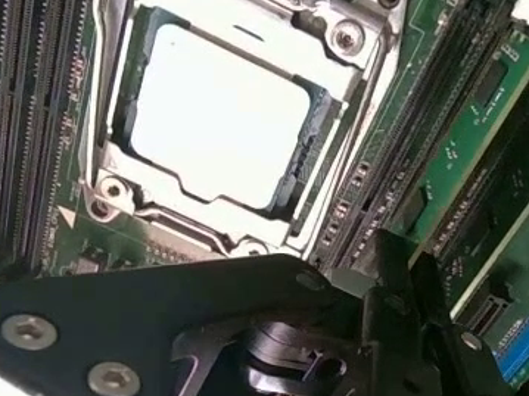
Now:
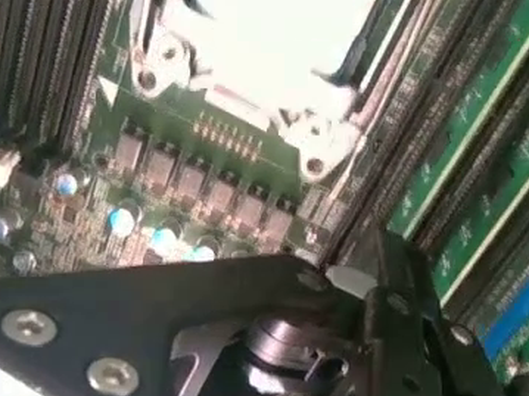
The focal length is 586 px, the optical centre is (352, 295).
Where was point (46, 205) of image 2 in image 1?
hidden
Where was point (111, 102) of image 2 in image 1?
[71, 226]
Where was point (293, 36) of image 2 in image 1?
[224, 175]
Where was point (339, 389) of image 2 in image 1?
on the gripper
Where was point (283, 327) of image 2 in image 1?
moved
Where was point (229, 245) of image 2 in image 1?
hidden
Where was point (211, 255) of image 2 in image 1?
hidden
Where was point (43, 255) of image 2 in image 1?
hidden
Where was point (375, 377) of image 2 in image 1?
on the gripper
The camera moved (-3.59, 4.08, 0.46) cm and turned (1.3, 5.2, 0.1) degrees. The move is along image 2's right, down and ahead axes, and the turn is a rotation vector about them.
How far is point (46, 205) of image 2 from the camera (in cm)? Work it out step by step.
Same point in image 1: hidden, so can't triangulate
Estimated depth ≈ 19.7 cm
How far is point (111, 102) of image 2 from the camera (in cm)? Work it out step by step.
Same point in image 1: (71, 226)
Lens distortion: small
With the camera's turn undone = (71, 226) rotated by (-1.3, -5.2, -0.1) degrees = (3, 237)
Parallax in y = 237 - 102 = 135 px
Pixels from centre = 237 - 295 = -58 px
Depth = (focal length · move down - pixels from centre · move ahead) / parallax = (586 · 4.08 - (-58) · 0.46) / 135 = (2390.88 - (-26.68)) / 135 = 2417.56 / 135 = 17.9 cm
